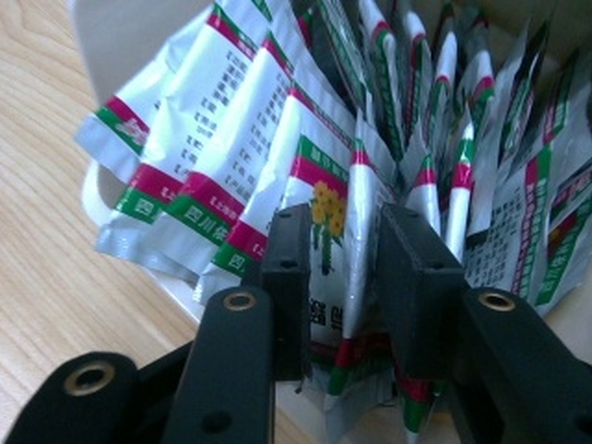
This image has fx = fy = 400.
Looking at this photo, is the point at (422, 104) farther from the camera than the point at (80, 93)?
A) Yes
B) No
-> B
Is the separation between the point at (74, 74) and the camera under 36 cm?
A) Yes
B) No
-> A
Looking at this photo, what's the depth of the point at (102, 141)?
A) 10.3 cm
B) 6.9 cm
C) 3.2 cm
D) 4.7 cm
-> A
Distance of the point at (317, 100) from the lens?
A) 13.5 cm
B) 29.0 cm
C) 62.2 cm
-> A
